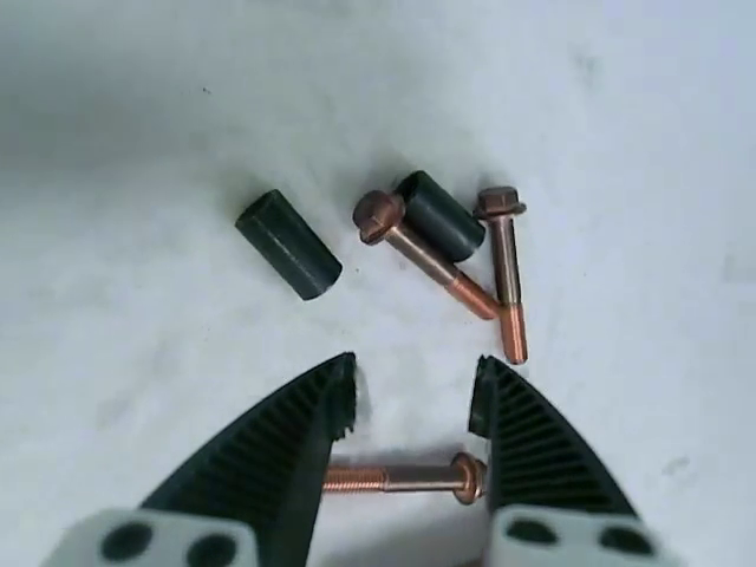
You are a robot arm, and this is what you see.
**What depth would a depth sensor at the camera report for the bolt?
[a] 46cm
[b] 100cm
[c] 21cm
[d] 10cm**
c

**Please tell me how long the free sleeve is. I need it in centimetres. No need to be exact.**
4cm

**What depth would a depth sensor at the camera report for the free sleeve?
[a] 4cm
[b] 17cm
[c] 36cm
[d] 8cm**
b

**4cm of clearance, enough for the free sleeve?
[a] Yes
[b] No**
a

